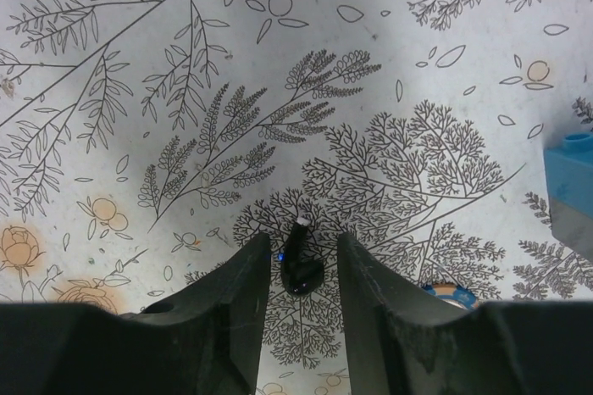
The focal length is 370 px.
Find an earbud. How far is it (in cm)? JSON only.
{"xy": [302, 272], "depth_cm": 15.0}
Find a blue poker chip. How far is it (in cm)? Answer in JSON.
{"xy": [462, 295], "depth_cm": 15.6}
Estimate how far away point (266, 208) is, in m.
0.149
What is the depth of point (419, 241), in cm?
15.2
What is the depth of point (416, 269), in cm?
15.6
